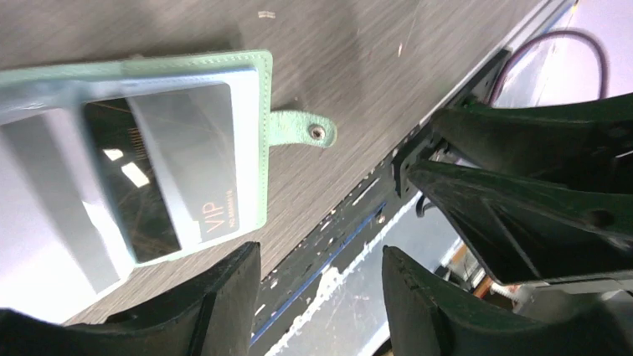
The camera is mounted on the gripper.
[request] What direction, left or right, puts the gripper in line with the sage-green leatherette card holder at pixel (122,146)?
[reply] left
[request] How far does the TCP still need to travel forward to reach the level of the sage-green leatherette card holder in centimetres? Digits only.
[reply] 2.2
